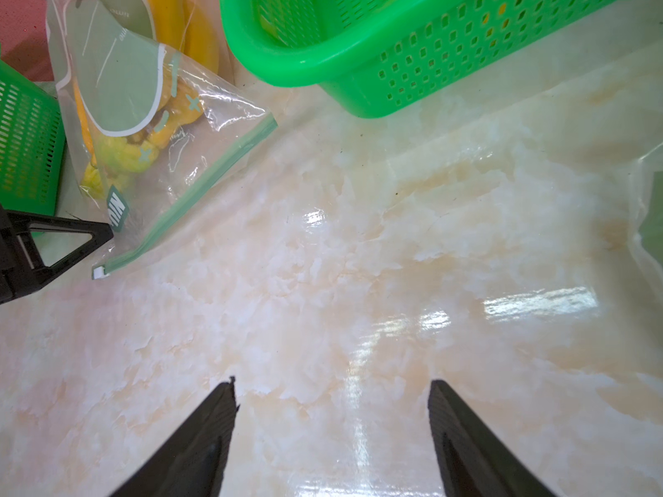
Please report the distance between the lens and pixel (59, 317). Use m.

about 0.331 meters

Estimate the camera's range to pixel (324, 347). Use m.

about 0.194 meters

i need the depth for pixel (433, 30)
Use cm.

about 13.3 centimeters

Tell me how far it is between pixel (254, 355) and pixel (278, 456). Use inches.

about 2.5 inches

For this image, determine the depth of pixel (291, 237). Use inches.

about 8.7 inches

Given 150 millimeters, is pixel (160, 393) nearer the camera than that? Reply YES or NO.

NO

